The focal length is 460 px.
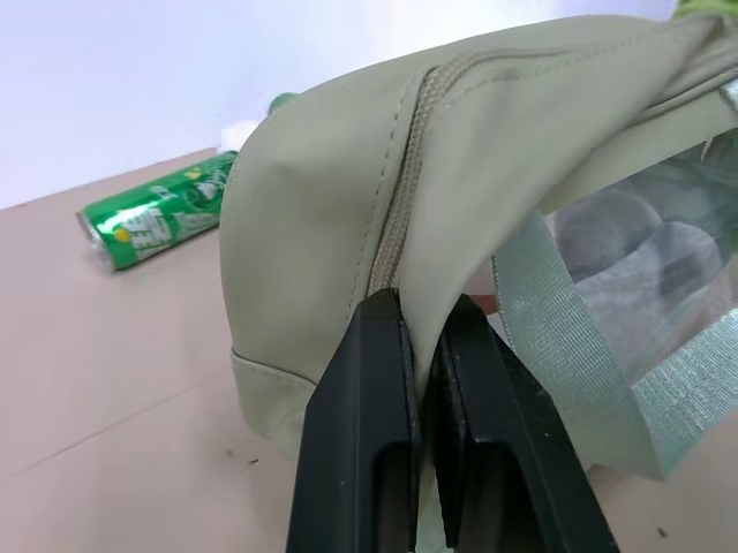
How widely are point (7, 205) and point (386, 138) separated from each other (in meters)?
0.554

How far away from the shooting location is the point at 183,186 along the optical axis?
1.199ft

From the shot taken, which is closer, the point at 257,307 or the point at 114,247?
the point at 257,307

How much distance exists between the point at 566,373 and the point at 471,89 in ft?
0.215

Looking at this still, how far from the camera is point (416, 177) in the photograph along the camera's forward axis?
0.090 meters

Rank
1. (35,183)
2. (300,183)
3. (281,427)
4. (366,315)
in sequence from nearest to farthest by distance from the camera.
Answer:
(366,315), (300,183), (281,427), (35,183)

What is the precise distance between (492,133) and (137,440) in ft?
0.751

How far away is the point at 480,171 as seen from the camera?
8.2 centimetres

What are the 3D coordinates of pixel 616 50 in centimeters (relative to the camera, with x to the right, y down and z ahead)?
(5.3, -4.9, 9.7)

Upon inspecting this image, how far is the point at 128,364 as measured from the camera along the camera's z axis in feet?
0.896

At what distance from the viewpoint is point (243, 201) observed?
0.366ft

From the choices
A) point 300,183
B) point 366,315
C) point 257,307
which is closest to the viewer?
point 366,315

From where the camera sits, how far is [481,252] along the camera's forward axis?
77 millimetres

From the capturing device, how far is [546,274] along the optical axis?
0.100 m

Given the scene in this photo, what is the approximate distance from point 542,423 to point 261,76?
0.584 meters

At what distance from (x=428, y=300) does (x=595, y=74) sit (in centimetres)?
6.2

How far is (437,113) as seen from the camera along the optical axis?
0.087 meters

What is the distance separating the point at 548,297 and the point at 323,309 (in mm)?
53

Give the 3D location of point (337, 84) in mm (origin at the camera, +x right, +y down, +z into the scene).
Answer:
(-8, -47, 110)

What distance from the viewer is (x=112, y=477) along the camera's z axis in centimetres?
21.3

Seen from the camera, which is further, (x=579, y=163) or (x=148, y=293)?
(x=148, y=293)

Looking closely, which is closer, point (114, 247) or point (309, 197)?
point (309, 197)

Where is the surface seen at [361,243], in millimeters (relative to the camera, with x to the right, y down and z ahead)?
(-2, -8, 101)
